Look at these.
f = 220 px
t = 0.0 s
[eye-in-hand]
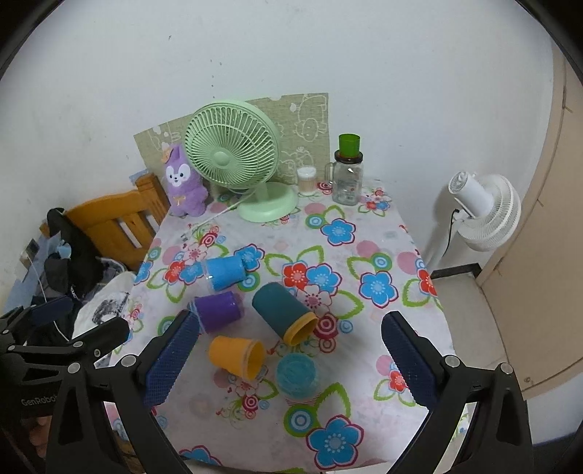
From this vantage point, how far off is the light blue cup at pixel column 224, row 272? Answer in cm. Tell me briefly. 41.7 cm, roughly.
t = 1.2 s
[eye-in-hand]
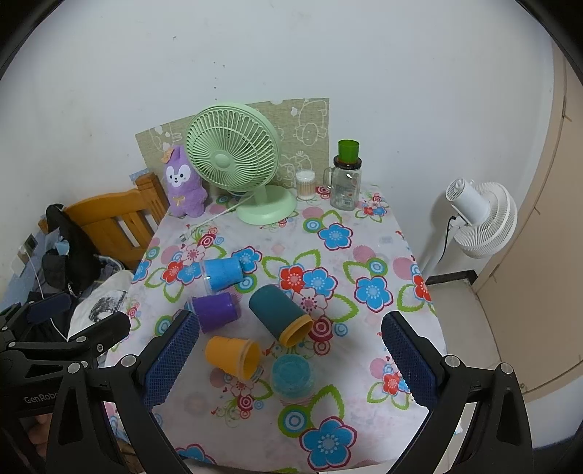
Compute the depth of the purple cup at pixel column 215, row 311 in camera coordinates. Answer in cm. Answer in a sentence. The camera is 36.1 cm from the purple cup at pixel column 215, row 311.
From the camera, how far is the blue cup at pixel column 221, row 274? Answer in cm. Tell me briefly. About 42.2 cm.
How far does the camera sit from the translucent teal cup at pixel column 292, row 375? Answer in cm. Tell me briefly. About 26.3 cm.
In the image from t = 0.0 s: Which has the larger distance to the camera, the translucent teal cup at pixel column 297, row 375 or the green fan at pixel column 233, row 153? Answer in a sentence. That's the green fan.
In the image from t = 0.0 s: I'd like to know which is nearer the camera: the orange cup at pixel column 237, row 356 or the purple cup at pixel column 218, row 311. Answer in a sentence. I'd say the orange cup.
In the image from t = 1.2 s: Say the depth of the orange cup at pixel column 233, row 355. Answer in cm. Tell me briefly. Somewhere near 29.4 cm.
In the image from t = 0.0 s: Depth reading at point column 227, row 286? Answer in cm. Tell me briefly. 43.6 cm from the camera.
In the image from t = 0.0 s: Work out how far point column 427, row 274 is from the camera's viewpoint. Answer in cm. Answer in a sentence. It's roughly 41.3 cm from the lens.
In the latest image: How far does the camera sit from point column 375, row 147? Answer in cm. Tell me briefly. Approximately 59.8 cm.
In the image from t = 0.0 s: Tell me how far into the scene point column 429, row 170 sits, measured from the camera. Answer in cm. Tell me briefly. About 64.4 cm from the camera.
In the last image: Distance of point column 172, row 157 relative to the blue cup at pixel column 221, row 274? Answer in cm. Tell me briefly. Looks like 40.8 cm.
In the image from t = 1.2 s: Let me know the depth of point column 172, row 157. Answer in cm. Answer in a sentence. It's 55.8 cm away.
